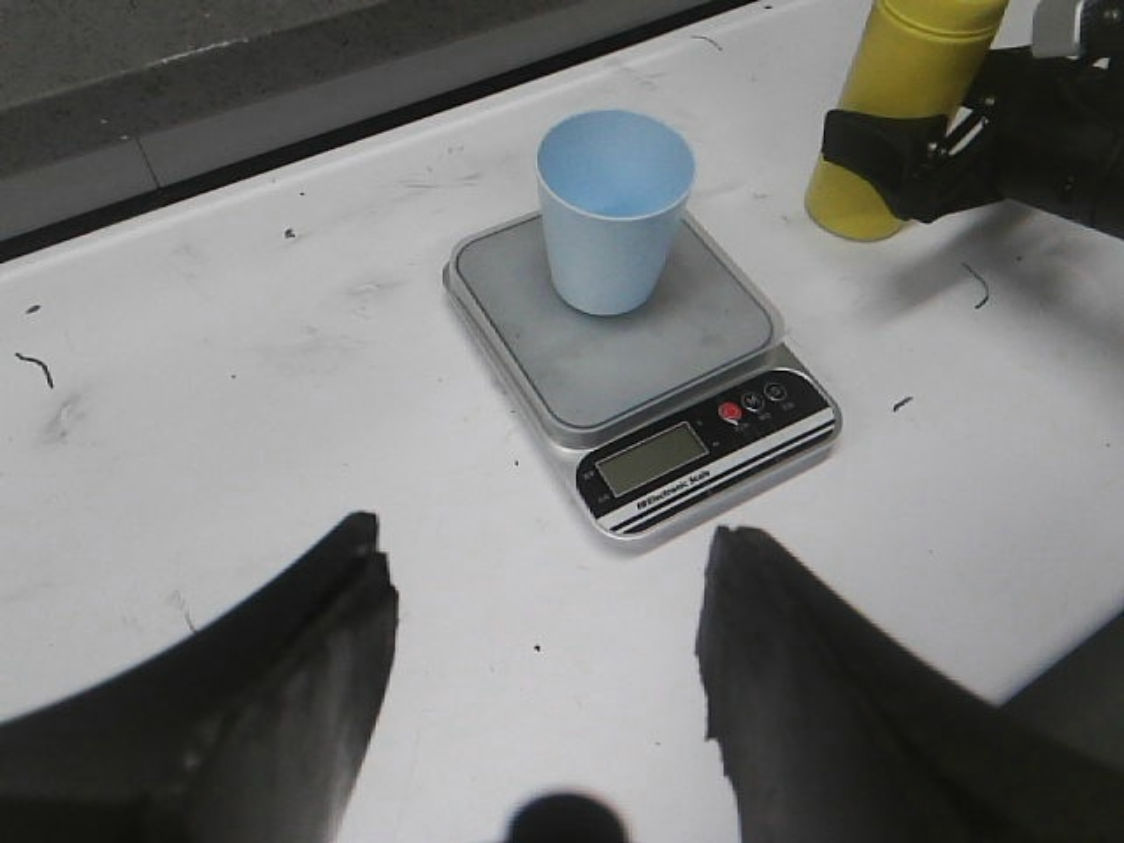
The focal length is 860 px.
Q1. how long the cup is? Answer in meters.
A1. 0.100 m

Q2. Please work out how wide the cup is. Answer in meters.
A2. 0.065 m

